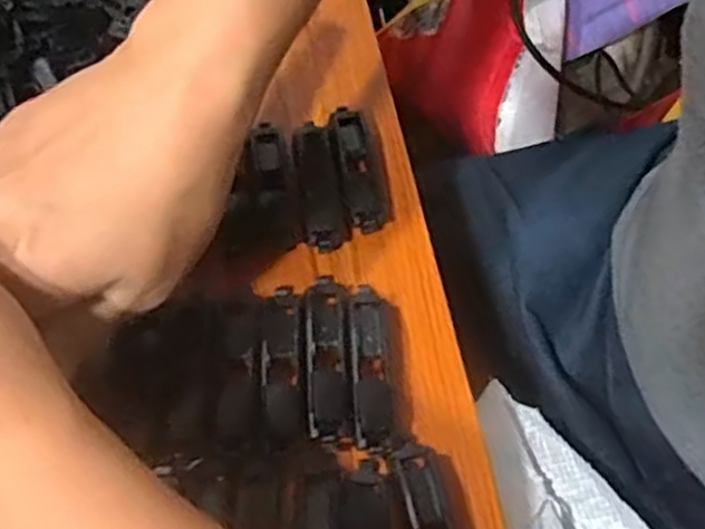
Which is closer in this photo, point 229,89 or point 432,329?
point 229,89

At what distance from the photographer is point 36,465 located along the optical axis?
0.18 metres

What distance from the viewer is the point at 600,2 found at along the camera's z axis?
63.8 cm

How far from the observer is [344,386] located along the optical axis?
0.31m

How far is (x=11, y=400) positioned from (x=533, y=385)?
30.5cm

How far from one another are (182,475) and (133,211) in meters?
0.11

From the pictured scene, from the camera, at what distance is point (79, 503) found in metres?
0.17

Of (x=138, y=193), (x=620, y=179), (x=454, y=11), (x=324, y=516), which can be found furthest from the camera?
(x=454, y=11)

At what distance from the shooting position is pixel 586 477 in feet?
1.16

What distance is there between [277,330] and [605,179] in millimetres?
245

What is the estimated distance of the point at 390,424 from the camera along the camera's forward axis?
0.31m

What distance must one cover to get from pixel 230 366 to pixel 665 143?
313 mm

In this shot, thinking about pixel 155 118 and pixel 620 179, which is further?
pixel 620 179

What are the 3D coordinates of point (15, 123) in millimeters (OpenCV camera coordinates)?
(-112, -47, 253)

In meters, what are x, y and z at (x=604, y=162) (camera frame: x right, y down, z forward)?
(0.157, -0.064, 0.473)

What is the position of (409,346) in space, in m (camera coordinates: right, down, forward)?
(0.025, 0.036, 0.333)

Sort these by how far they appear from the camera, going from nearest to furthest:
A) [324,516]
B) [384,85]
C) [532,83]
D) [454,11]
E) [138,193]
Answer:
[138,193] → [324,516] → [384,85] → [532,83] → [454,11]

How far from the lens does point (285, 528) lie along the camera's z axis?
0.29 meters

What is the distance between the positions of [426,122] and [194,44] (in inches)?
16.93

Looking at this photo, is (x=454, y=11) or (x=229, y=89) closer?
(x=229, y=89)

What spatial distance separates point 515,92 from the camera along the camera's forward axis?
576 mm

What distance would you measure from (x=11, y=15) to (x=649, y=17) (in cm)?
48.0

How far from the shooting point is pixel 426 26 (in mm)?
711
